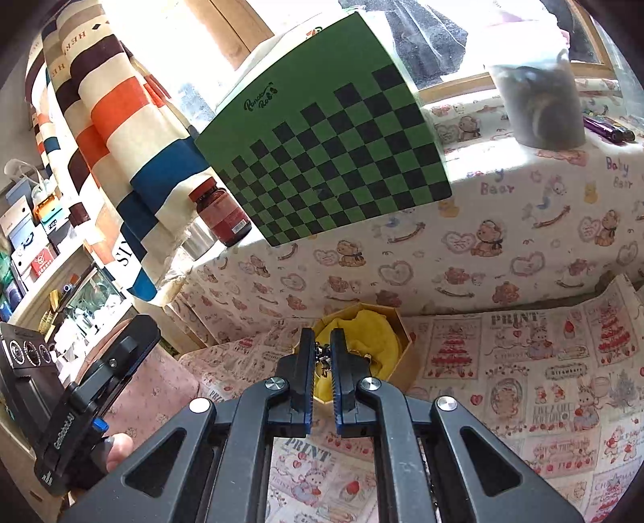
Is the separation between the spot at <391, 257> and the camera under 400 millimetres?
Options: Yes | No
Yes

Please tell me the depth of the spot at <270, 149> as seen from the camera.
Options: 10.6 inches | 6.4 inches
6.4 inches

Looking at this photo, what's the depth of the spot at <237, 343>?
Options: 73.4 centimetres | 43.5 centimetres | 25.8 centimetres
43.5 centimetres

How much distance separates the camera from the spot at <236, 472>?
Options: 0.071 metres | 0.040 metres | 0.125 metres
0.040 metres

